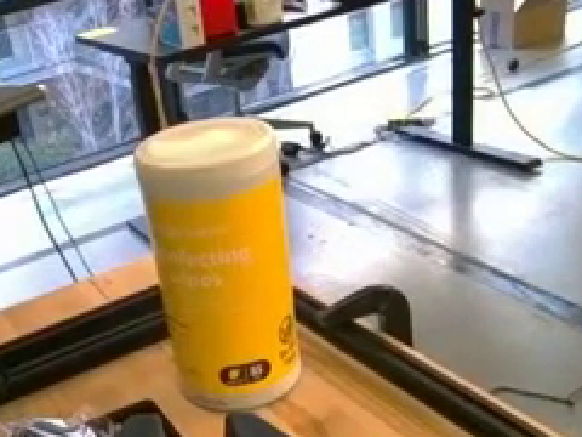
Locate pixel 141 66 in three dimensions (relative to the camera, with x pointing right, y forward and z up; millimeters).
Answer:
(-462, 2428, 463)

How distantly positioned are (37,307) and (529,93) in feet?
11.789

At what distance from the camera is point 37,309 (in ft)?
2.652

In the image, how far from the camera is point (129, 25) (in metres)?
2.721

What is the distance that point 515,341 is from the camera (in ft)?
7.282

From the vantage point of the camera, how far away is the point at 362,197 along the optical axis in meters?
3.227

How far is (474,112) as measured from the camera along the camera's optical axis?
390.4 cm

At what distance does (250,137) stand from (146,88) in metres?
2.015

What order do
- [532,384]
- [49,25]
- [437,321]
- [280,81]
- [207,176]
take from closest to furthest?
[207,176] < [532,384] < [437,321] < [49,25] < [280,81]

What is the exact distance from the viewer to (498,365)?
212.3 cm

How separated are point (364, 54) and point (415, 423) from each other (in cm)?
394.1

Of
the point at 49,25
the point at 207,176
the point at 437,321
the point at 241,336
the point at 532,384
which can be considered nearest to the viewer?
the point at 207,176

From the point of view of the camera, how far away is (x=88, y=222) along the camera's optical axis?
126.51 inches

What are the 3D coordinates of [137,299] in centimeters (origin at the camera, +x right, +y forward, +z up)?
(-15.7, 78.4, -8.2)

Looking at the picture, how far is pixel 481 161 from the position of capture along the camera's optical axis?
11.199 ft

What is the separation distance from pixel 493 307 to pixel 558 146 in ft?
4.068

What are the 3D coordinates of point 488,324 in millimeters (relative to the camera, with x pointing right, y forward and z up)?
(531, 2308, -299)

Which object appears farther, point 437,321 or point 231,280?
point 437,321

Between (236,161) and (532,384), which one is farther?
(532,384)

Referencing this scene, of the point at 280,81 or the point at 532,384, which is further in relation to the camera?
the point at 280,81

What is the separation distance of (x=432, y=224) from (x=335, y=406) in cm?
235.7

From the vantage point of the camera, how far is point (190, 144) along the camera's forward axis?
0.586m

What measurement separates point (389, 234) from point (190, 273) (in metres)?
2.352
